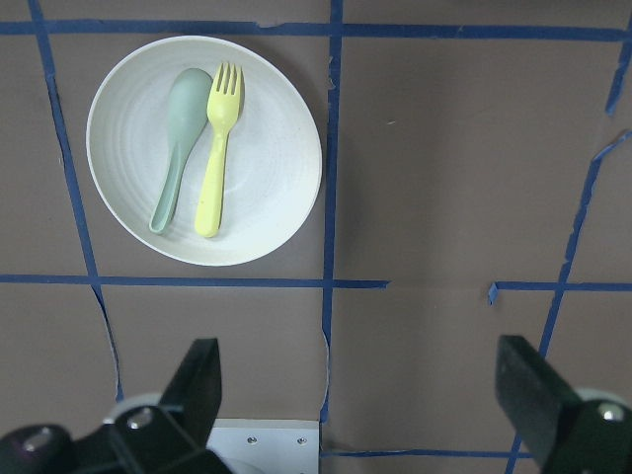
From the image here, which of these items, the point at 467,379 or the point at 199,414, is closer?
the point at 199,414

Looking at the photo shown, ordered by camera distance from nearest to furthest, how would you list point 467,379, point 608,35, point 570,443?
point 570,443, point 608,35, point 467,379

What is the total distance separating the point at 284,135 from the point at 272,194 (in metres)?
0.055

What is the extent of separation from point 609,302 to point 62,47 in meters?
0.566

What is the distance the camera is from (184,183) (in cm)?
41.9

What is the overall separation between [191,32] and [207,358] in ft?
1.056

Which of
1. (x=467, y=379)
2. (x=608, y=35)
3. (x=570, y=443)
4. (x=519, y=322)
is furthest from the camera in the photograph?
(x=467, y=379)

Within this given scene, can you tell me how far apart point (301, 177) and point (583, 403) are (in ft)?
1.060

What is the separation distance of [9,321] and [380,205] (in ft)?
1.350

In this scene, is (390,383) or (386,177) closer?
(386,177)

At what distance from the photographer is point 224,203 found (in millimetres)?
428

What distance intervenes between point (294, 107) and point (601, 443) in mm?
336

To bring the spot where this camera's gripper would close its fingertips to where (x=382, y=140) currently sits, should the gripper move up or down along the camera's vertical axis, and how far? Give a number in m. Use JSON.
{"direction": "up", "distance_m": 0.122}

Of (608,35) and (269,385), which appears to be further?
(269,385)

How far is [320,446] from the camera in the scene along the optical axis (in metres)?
0.563

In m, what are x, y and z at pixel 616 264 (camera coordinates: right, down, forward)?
(0.291, 0.029, 0.458)

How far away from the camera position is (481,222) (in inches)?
17.34

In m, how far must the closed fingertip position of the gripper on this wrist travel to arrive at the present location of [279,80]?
0.269

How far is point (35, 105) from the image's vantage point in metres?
0.396

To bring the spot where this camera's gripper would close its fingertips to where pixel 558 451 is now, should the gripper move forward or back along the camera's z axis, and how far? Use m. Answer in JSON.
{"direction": "back", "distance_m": 0.077}

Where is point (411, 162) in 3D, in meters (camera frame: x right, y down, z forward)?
(0.078, -0.066, 0.416)

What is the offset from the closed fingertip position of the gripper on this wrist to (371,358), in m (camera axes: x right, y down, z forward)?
(0.041, 0.098, 0.351)

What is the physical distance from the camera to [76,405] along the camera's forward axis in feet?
1.780

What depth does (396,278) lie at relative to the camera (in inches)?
18.37

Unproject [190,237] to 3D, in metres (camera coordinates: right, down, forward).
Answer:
(-0.126, 0.002, 0.433)

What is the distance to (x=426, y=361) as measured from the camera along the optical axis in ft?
1.677

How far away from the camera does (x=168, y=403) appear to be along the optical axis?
10.8cm
